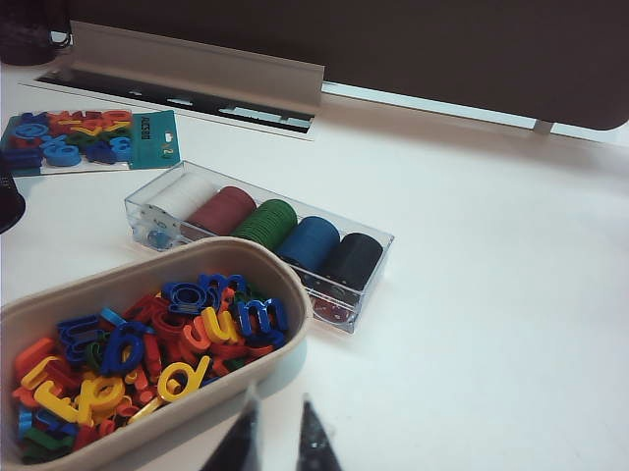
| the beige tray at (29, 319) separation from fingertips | 23.4 centimetres |
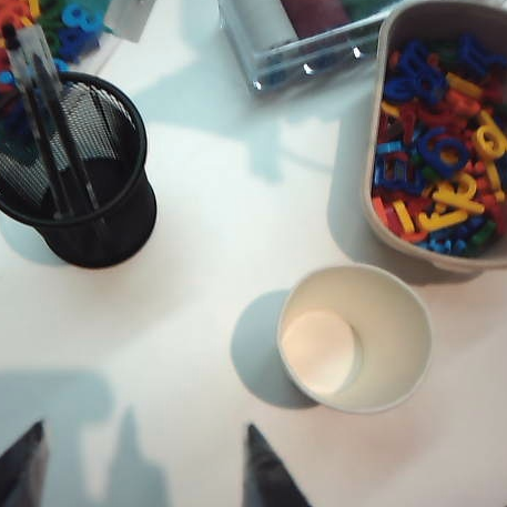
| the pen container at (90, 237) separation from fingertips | 24.6 centimetres |
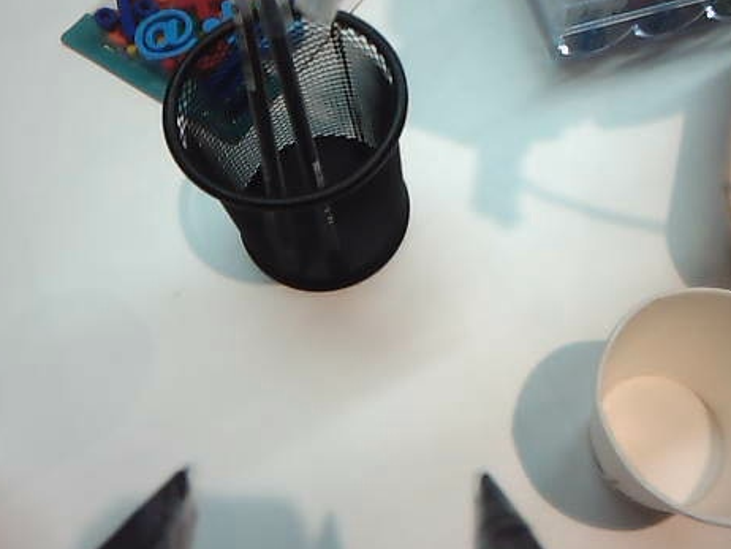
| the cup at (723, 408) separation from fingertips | 24.0 centimetres |
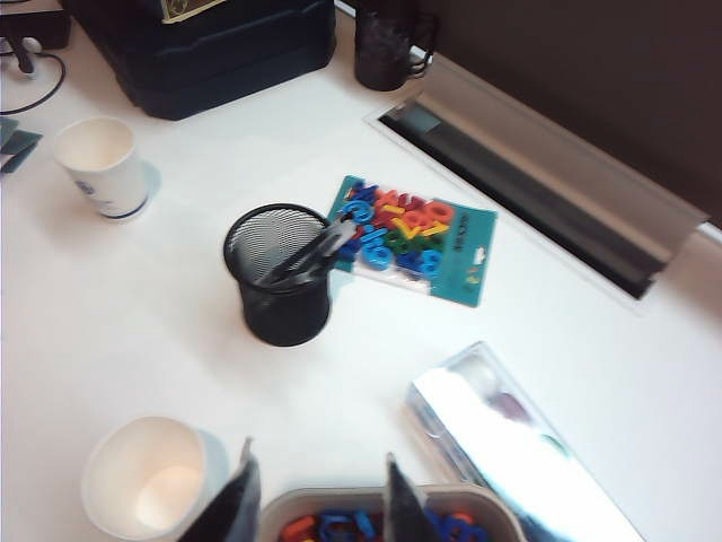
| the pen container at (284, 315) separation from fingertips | 33.0 centimetres |
